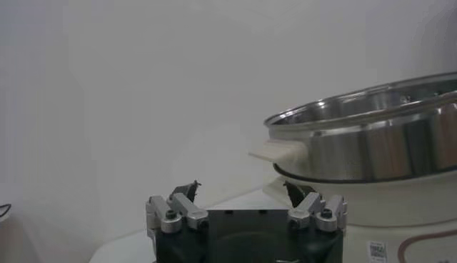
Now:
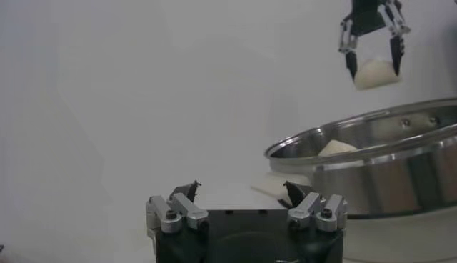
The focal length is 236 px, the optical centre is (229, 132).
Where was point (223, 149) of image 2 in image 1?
[224, 122]
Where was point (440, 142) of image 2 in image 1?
[438, 109]
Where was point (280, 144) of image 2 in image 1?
[280, 116]
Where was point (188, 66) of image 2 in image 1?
[190, 35]
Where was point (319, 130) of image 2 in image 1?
[320, 103]
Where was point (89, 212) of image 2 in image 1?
[92, 178]
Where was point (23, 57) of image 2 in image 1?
[21, 20]
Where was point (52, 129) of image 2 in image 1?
[53, 96]
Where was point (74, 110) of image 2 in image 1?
[75, 77]
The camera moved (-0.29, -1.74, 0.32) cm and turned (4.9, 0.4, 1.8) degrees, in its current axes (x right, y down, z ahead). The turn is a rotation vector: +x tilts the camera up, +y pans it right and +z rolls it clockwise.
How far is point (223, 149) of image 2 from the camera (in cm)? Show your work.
Match in image 1: (224, 122)
Lens distortion: small
Without the rotation = (224, 122) rotated by (-4.9, -0.4, -1.8) degrees = (222, 142)
Parallax in y = 142 − 149 = -7 px, too small to triangulate
Depth by eye ≈ 63.3 cm
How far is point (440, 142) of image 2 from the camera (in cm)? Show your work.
Match in image 1: (438, 109)
Lens distortion: small
Without the rotation = (438, 109) rotated by (-4.9, -0.4, -1.8) degrees = (433, 123)
Parallax in y = 123 − 142 = -19 px
Pixels from centre = 123 − 132 = -9 px
Depth = (focal length × move down − pixels from centre × move ahead) ÷ parallax = (236 × (-1.74) − (-9) × 0.32) ÷ (-19) = (-410.64 − (-2.88)) ÷ (-19) = -407.76 ÷ (-19) = 21.5 cm
